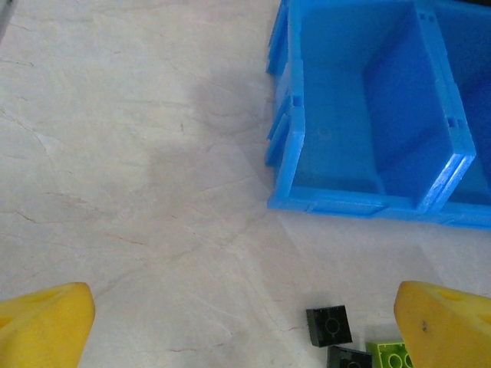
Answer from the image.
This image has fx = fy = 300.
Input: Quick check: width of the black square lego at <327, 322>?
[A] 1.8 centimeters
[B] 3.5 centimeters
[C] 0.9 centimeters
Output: [B]
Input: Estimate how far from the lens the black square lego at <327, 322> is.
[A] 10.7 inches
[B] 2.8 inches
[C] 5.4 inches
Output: [A]
